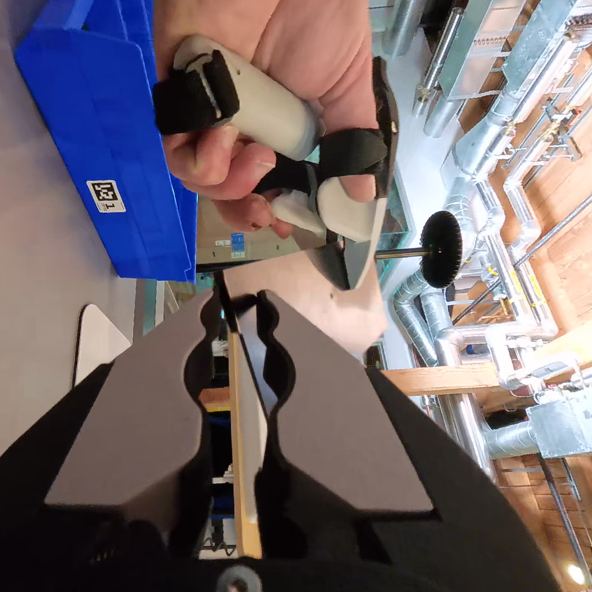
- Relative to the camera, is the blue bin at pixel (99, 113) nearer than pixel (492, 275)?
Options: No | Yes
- Yes
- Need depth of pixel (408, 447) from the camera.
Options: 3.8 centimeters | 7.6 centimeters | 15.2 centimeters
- 7.6 centimeters
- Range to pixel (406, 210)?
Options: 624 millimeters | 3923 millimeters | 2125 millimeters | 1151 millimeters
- 3923 millimeters
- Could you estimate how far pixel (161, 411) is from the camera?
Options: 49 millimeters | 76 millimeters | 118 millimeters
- 76 millimeters
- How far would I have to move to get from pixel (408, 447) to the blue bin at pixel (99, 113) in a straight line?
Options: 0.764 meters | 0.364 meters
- 0.364 meters
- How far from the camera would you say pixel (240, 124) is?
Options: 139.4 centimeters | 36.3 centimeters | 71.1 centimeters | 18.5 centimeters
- 18.5 centimeters
